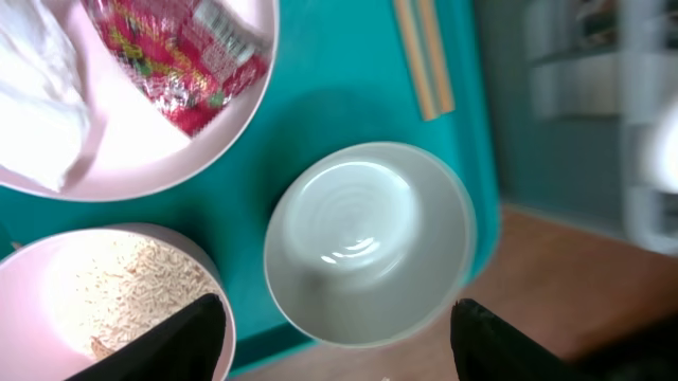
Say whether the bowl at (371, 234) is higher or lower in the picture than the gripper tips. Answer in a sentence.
In the picture, the bowl at (371, 234) appears higher than the gripper tips.
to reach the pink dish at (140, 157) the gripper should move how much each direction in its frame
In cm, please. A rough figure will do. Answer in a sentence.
You'd move 11 centimeters left, 1 centimeter up and 11 centimeters forward.
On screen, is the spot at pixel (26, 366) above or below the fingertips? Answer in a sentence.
In the picture, the spot at pixel (26, 366) is below the fingertips.
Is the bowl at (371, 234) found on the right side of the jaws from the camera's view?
yes
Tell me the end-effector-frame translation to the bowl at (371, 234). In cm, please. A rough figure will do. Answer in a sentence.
In gripper coordinates, the offset from the fingertips to the bowl at (371, 234) is 2 centimeters right, 6 centimeters down and 13 centimeters forward.
